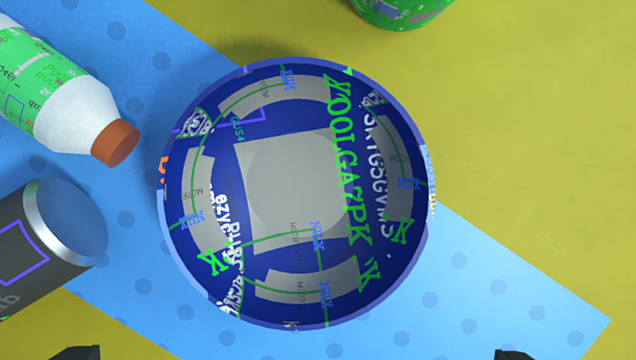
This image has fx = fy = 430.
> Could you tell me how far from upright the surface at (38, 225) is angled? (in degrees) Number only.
45
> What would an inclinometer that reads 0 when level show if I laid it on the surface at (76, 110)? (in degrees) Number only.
38
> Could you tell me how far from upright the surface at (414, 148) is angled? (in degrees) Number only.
8
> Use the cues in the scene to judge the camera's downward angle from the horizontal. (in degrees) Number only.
83
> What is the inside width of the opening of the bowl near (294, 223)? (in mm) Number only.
152
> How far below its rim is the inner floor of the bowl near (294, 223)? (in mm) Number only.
59
